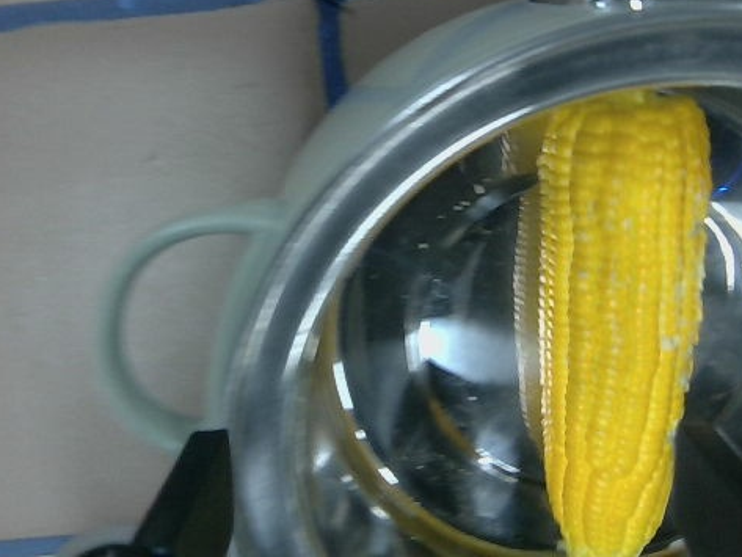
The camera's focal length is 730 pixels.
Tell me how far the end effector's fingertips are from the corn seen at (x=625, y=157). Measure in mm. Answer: About 93 millimeters from the corn.
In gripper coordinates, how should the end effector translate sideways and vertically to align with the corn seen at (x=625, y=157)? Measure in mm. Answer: It's 52 millimeters right and 60 millimeters up in the gripper's frame.
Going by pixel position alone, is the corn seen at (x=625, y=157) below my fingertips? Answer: No.
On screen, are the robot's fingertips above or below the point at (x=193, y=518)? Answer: The robot's fingertips appear above the point at (x=193, y=518) in the frame.
